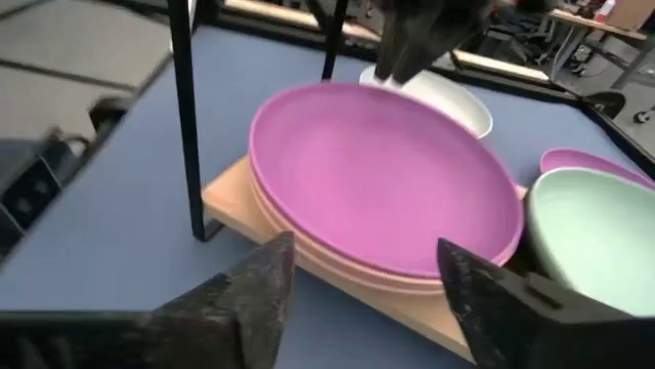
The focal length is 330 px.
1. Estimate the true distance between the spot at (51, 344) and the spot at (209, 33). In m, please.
0.557 m
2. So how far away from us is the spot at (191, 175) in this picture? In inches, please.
8.2 in
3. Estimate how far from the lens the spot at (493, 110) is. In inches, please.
21.3 in
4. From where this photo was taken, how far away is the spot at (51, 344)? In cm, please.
3.7 cm
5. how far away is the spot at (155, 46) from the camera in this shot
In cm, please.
214.3 cm
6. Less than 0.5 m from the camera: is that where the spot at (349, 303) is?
yep
